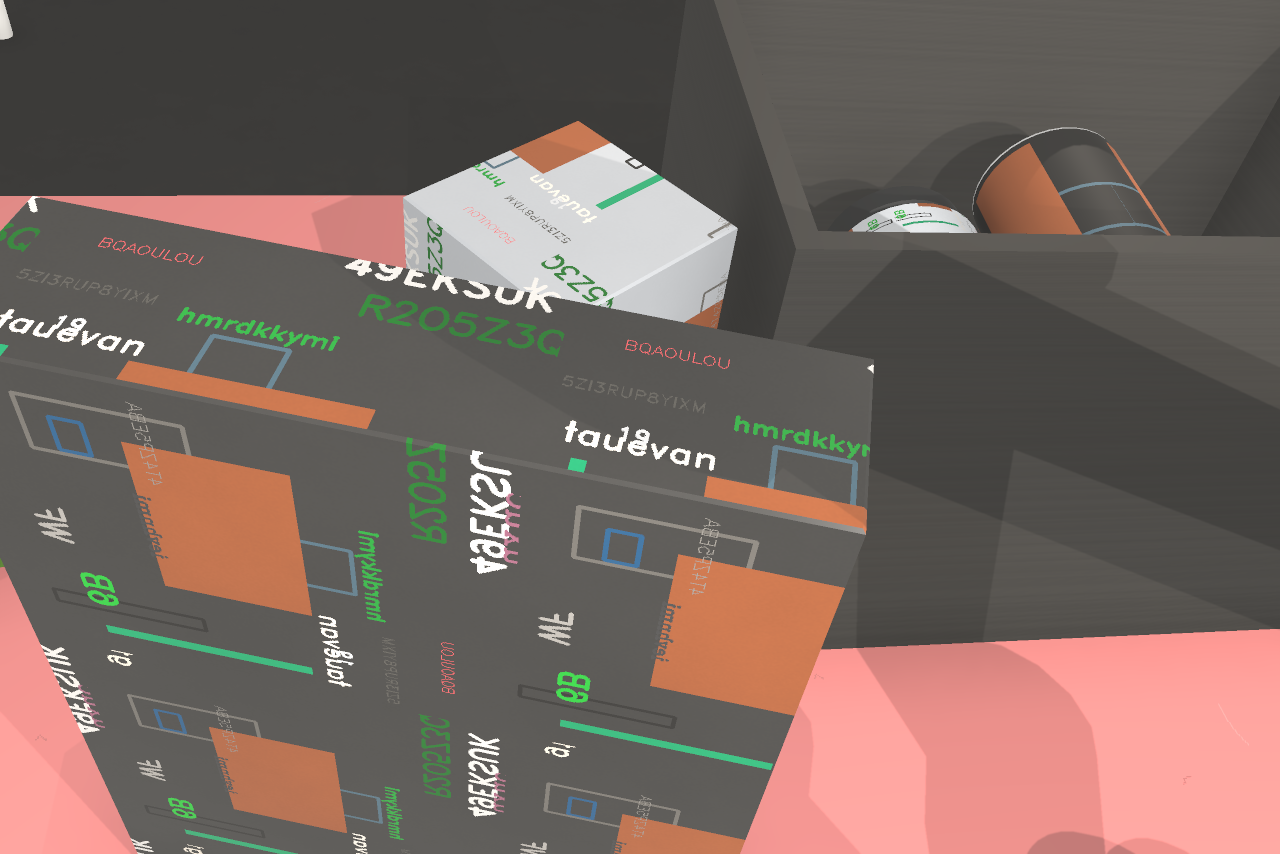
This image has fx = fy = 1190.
[request] Taking depth into account, what's the distance between pixel (44, 226) and pixel (70, 654)?
[reply] 4.8 inches.
[request] Estimate the true distance between pixel (495, 58) and pixel (411, 834).
[reply] 72.3 inches.
[request] Is pixel (615, 249) less than 34 inches away from where the picture was taken? Yes or no?
[reply] Yes.
[request] Distance from pixel (615, 249) to pixel (870, 412)?
[reply] 5.1 inches.
